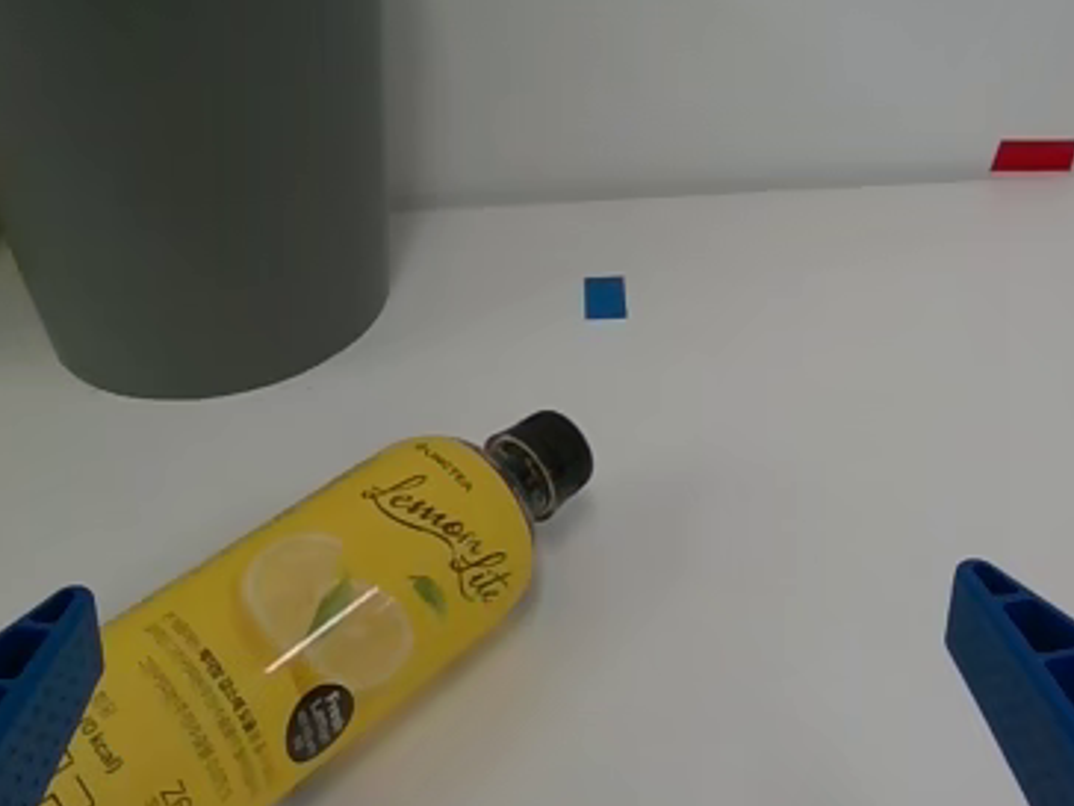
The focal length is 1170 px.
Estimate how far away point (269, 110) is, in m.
0.434
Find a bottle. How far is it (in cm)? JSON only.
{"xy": [199, 707], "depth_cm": 27.9}
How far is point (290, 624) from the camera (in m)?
0.299
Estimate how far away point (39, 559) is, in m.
0.407
